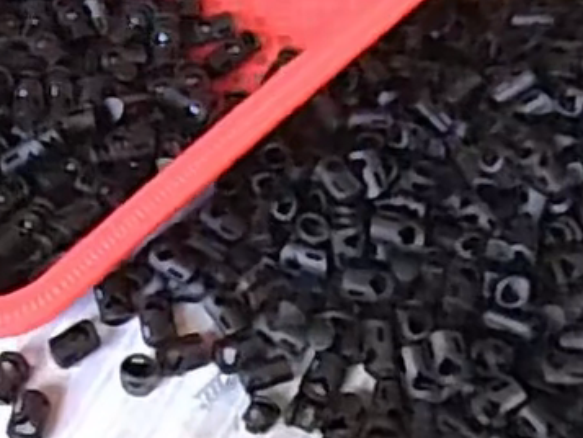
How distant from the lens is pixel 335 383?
0.403 m

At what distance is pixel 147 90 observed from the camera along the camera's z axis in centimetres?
41.9

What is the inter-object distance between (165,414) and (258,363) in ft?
0.134

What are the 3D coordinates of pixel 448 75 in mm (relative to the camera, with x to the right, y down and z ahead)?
(63, -60, 441)

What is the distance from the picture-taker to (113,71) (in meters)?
0.427

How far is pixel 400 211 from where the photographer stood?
1.342ft

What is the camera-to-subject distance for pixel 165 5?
459 mm

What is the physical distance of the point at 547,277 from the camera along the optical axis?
0.404 m

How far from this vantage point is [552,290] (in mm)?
404

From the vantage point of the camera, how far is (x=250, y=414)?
0.397 meters

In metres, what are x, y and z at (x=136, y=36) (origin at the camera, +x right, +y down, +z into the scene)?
(-0.069, -0.081, 0.445)

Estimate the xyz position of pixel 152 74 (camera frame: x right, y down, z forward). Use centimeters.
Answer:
(-6.0, -6.2, 43.3)

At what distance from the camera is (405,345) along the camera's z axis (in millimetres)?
400
